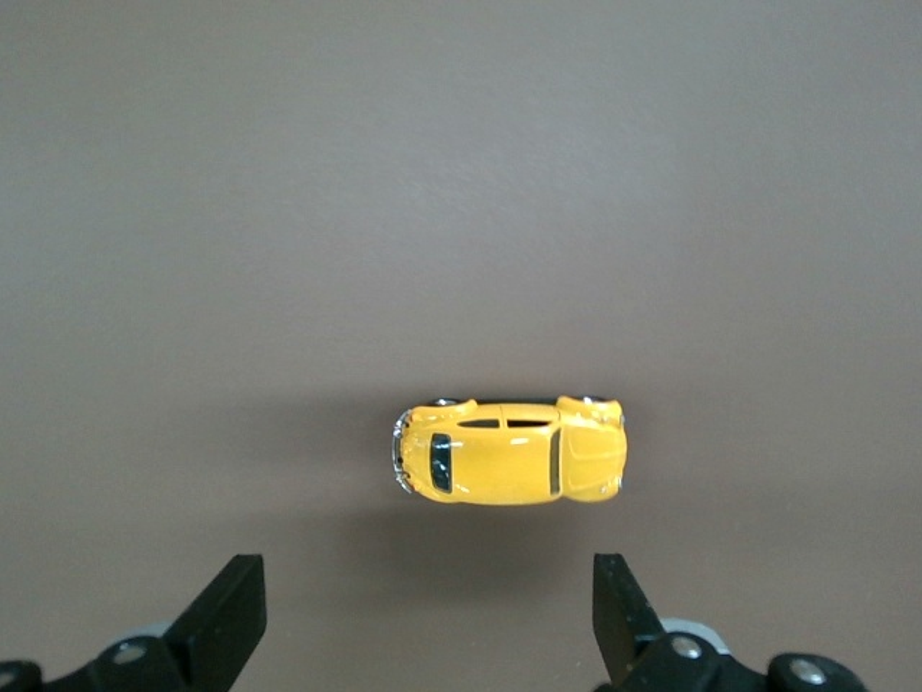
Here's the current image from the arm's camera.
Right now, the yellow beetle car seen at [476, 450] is 80 mm from the gripper tips.
